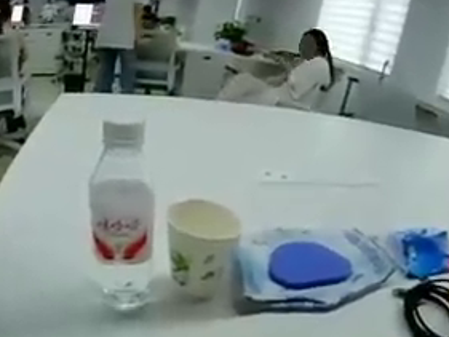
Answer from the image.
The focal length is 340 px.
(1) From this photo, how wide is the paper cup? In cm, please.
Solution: I'd estimate 6.0 cm.
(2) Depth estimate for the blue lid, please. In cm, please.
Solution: Close to 39.6 cm.
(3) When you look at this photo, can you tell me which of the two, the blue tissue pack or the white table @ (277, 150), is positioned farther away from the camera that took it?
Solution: The white table lies farther out.
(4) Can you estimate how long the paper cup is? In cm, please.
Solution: 9.9 cm end to end.
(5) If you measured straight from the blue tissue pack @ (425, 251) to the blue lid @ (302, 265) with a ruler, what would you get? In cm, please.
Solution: They're about 22.8 cm apart.
